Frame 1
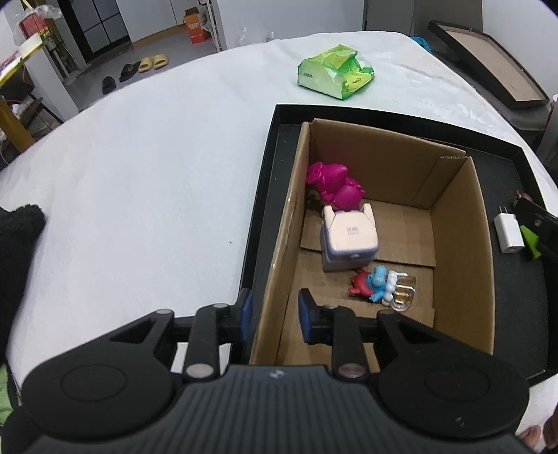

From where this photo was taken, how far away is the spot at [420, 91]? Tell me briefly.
It's 38.3 cm away.
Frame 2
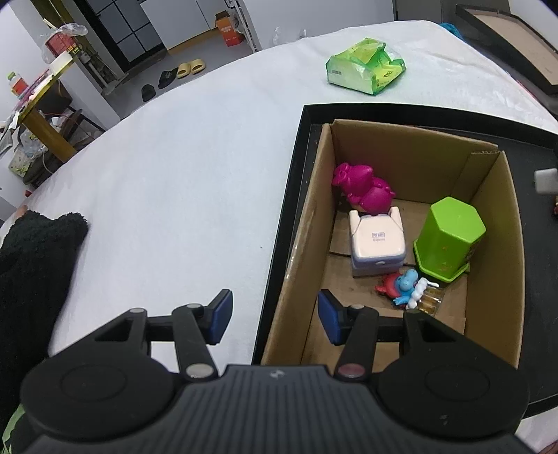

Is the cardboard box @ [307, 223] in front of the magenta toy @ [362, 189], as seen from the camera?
Yes
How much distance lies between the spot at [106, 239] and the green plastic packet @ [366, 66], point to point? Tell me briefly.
I get 50.1 cm.
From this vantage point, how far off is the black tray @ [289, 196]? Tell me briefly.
Roughly 26.0 cm.
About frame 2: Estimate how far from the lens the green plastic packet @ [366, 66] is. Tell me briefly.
Depth: 31.8 cm.
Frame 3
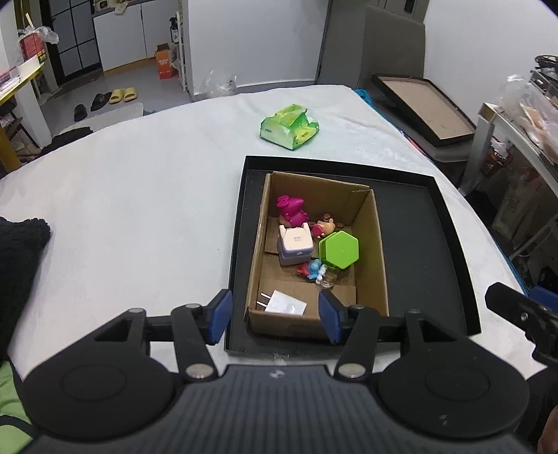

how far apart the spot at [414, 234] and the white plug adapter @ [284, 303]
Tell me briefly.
Somewhere around 29.3 cm.
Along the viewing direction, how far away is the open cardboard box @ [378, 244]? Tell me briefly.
Depth: 30.6 cm.
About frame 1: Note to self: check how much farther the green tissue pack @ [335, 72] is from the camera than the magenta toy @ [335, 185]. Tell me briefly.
Estimated 12.7 cm.
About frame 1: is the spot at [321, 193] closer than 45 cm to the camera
Yes
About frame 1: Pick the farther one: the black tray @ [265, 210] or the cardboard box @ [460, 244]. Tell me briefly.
The more distant is the black tray.
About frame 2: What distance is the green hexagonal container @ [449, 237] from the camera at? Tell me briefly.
Maybe 15.7 cm.
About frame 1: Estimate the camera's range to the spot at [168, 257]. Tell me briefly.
Maybe 26.8 cm.
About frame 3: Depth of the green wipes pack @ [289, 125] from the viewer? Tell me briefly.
Close to 56.2 cm.
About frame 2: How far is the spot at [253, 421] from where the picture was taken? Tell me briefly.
The spot at [253, 421] sits about 4.2 cm away.
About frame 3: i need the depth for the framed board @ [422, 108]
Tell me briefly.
The depth is 75.2 cm.
